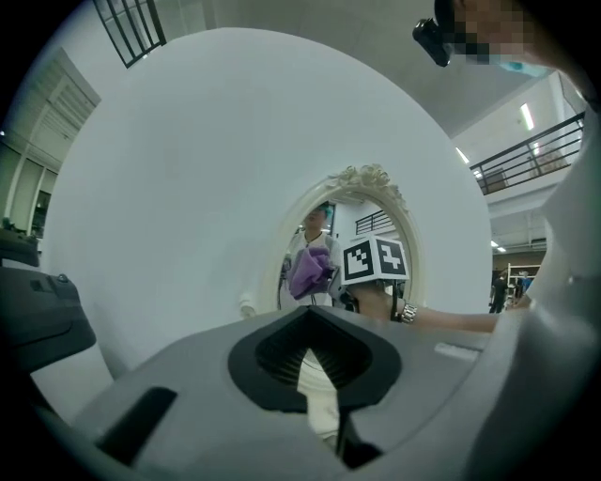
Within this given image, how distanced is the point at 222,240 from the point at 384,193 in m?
0.481

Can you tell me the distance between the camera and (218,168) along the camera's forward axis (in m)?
0.320

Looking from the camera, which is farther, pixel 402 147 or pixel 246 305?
pixel 402 147

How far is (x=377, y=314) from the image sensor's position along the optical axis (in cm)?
19.2

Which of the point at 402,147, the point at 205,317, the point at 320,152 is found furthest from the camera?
the point at 402,147

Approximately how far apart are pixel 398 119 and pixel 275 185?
2.486ft

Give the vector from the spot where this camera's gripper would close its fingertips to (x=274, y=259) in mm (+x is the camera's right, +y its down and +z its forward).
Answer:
(-78, -3, 220)

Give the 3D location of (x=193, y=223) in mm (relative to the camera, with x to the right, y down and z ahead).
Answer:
(-268, -37, 293)

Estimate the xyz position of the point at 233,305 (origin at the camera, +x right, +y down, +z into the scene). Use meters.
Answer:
(-0.166, 0.158, 0.293)

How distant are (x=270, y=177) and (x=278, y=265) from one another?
0.226m

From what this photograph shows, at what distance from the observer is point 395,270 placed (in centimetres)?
17.6

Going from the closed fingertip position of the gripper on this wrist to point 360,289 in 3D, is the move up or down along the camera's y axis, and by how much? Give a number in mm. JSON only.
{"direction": "down", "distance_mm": 29}

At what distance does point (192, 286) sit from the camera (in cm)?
27.5

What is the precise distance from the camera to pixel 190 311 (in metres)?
0.264

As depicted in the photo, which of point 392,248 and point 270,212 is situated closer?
point 392,248

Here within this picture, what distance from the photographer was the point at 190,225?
291 mm

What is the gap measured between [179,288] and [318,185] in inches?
17.31

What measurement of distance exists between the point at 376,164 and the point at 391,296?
0.393 metres

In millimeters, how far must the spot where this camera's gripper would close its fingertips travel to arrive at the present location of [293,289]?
243

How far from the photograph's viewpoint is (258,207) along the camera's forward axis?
33.1 centimetres

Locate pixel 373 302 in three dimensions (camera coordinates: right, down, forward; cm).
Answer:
(10.7, 10.0, 19.8)

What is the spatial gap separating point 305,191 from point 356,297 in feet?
0.900

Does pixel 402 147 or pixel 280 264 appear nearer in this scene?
pixel 280 264

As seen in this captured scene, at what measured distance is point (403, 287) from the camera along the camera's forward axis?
45.1 cm

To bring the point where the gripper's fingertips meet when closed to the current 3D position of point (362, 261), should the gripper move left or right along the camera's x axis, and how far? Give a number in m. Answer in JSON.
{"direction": "right", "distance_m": 0.074}

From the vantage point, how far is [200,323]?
26.6cm

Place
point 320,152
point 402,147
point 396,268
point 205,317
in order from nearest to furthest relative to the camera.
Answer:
1. point 396,268
2. point 205,317
3. point 320,152
4. point 402,147
